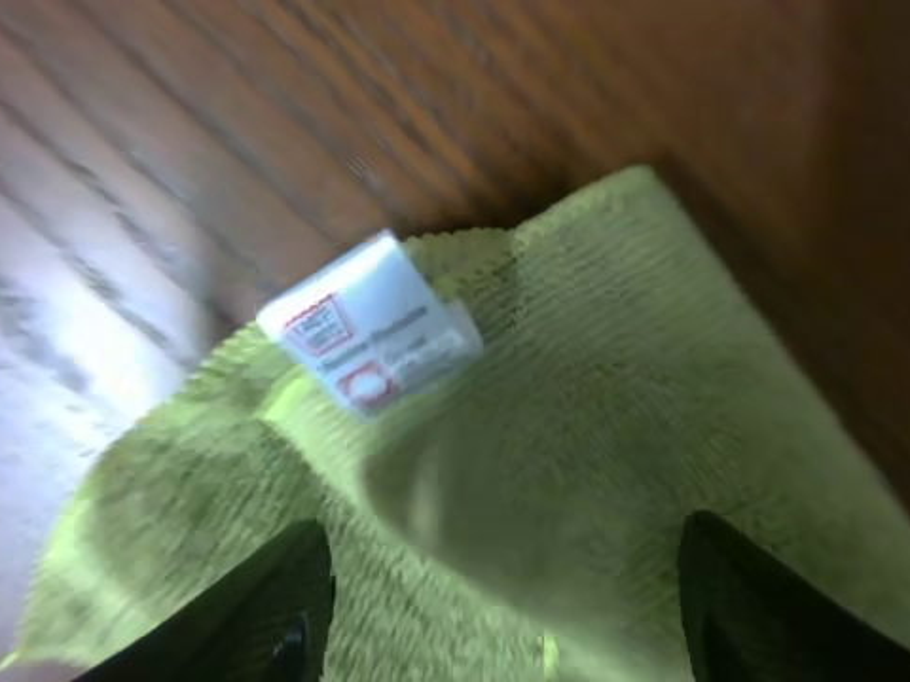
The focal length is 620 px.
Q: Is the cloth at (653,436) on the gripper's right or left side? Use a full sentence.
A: Relative to my fingers, the cloth at (653,436) is on my right.
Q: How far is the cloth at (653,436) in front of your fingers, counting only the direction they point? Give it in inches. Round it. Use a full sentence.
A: Looking down the gripper's axis, the fingertips are behind the cloth at (653,436) by 1 in.
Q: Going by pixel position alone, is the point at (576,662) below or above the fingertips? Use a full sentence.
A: In the photo, the point at (576,662) is below the fingertips.
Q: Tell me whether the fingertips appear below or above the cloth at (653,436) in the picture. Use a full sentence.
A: The fingertips appear below the cloth at (653,436) in the picture.
